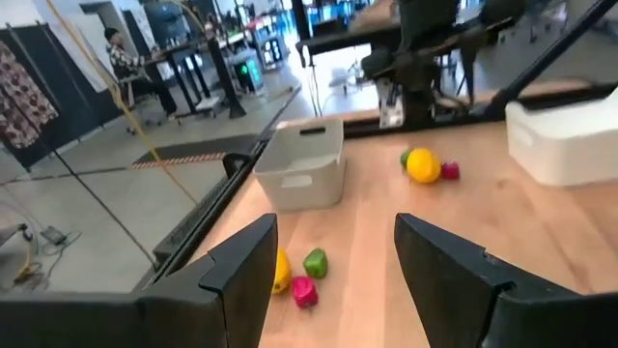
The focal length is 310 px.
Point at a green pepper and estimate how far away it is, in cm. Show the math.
Pixel: (316, 261)
Edge pixels: (315, 248), (315, 277)
Apparent span = 277 − 248 = 29 px
Physical span ≈ 3.6 cm
Depth = focal length × physical span ÷ apparent span = 310 × 3.6 ÷ 29 = 38.5 cm
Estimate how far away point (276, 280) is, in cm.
37.6
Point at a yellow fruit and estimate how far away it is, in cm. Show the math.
Pixel: (423, 167)
Edge pixels: (410, 153), (436, 179)
Apparent span = √((436 − 410)² + (179 − 153)²) = 37 px
Physical span ≈ 5.9 cm
Depth = focal length × physical span ÷ apparent span = 310 × 5.9 ÷ 37 = 49.4 cm
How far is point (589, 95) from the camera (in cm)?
59.7
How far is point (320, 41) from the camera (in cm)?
129.1
